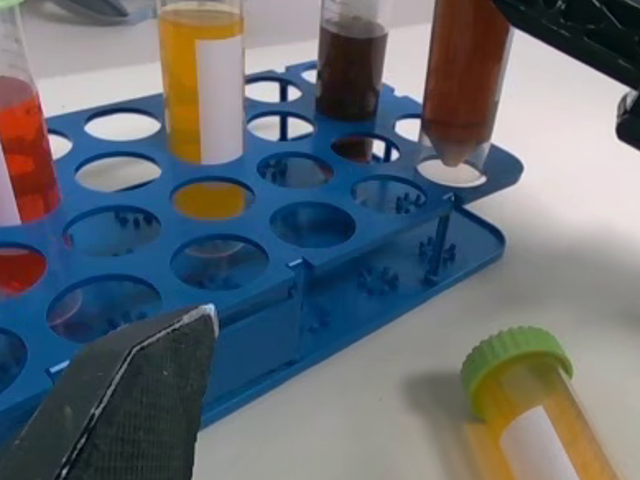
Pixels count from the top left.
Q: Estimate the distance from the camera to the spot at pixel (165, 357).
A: 0.082 m
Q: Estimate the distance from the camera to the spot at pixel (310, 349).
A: 0.221 m
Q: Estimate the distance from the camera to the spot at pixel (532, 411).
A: 0.176 m
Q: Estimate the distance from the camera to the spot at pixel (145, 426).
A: 0.075 m
